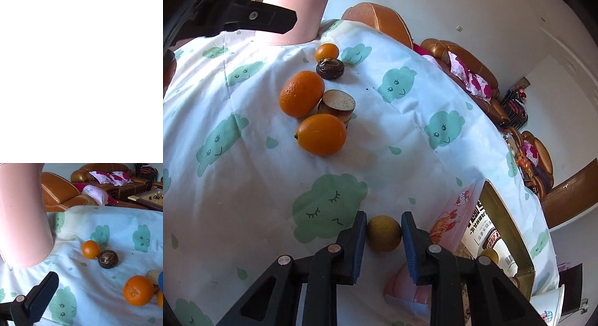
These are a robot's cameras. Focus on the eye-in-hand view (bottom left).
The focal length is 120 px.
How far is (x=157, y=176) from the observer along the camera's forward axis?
3.095 meters

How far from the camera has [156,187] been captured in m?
2.646

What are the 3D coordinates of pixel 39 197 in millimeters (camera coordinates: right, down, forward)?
(-84, -87, 210)

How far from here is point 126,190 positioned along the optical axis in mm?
2135

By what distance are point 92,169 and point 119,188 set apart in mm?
746

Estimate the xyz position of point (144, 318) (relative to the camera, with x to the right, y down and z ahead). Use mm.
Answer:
(85, 112, 136)

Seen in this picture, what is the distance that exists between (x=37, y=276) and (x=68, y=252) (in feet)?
0.272

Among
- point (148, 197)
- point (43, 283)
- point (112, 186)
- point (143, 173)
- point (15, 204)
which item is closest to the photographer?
point (43, 283)

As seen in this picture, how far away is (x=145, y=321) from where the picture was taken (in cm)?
13.3

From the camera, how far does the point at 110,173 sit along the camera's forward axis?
2.472 metres

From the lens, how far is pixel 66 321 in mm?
150

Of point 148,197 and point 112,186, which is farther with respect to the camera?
point 112,186

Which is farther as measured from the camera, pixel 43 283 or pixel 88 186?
pixel 88 186

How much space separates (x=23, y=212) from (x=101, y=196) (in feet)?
3.731

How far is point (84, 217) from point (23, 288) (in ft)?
0.671

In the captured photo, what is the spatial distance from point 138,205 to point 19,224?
5.010 ft

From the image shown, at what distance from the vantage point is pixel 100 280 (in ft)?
0.665

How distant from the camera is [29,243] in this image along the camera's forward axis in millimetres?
223

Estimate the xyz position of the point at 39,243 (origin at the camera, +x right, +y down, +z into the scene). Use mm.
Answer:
(-87, 0, 240)

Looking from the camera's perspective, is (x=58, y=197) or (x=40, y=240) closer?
(x=40, y=240)

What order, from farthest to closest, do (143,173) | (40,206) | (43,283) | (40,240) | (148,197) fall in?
(143,173)
(148,197)
(40,240)
(40,206)
(43,283)

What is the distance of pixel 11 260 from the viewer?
0.753 feet

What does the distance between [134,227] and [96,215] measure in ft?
0.302
